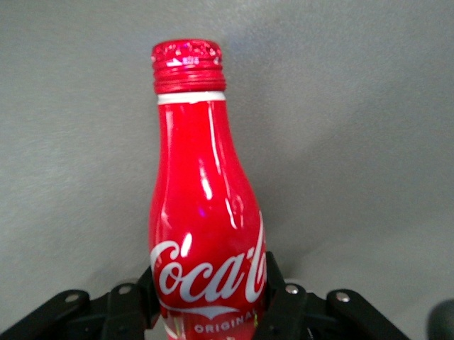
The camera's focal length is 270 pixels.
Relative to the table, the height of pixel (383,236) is 0.0 centimeters.
